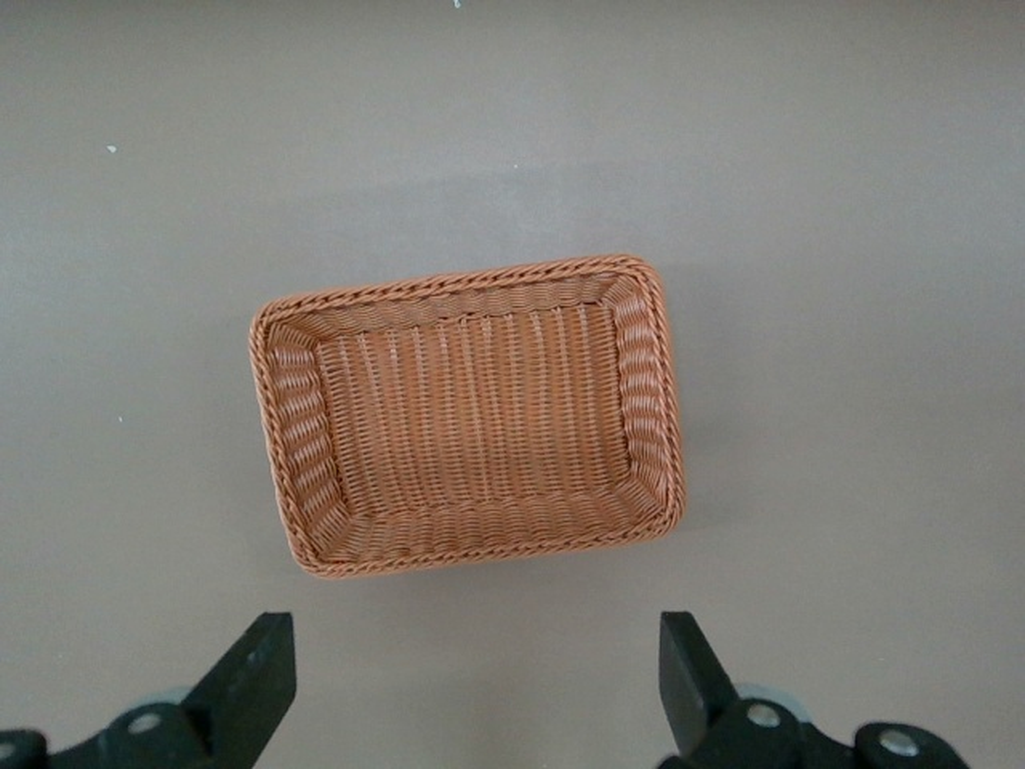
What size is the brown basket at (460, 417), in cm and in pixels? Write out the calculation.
Actual size: about 33.0 cm
Opposite edges: (268, 442), (675, 392)
Size in pixels = sqrt((675 - 268)^2 + (442 - 392)^2) = 410 px
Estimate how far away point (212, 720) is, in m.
0.11
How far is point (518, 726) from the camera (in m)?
0.62
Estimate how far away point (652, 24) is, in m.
0.53
